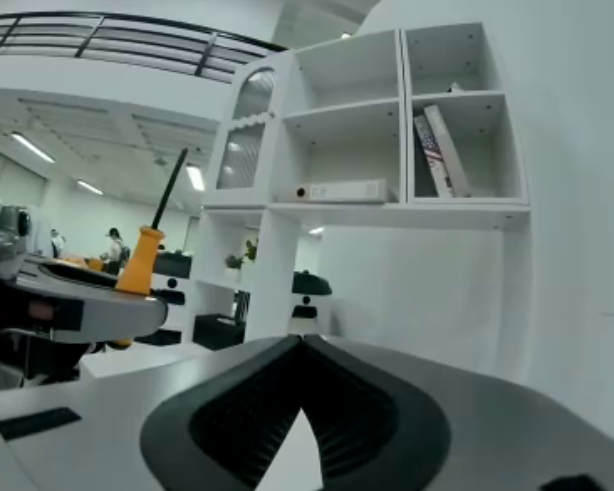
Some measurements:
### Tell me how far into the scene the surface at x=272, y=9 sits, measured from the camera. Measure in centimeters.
243.3

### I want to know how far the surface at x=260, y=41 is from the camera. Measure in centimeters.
218.4

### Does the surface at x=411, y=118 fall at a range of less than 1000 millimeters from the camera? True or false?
True

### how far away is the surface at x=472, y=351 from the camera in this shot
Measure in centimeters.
77.8

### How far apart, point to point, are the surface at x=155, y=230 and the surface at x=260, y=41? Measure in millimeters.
2994

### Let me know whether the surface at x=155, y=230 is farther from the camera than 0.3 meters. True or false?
False

